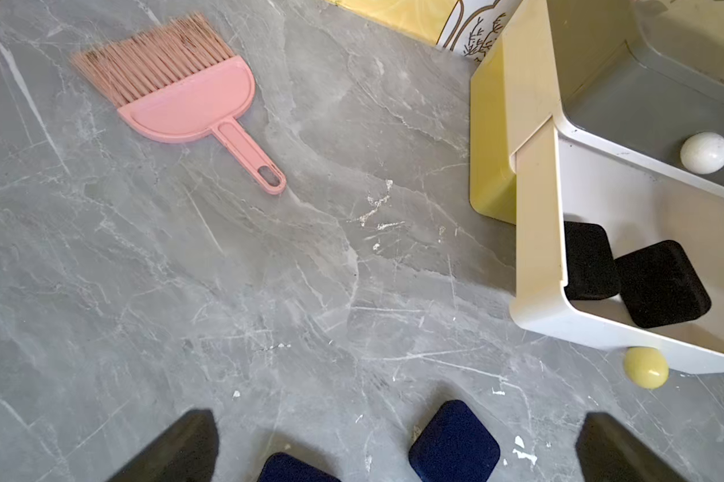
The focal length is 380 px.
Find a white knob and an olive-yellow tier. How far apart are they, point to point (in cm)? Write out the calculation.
White knob: pixel (705, 153), depth: about 28.7 cm
Olive-yellow tier: pixel (489, 139), depth: about 41.3 cm
Offset in the image plane: about 13.3 cm
Depth offset = 41.3 - 28.7 = 12.6 cm
Total distance = sqrt(offset in the image plane^2 + depth offset^2) = sqrt(13.3^2 + 12.6^2) = 18.3 cm
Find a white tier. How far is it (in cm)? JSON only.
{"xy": [541, 252], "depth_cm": 28.5}
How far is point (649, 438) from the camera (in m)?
0.380
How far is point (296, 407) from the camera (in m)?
0.286
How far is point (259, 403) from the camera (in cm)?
27.9
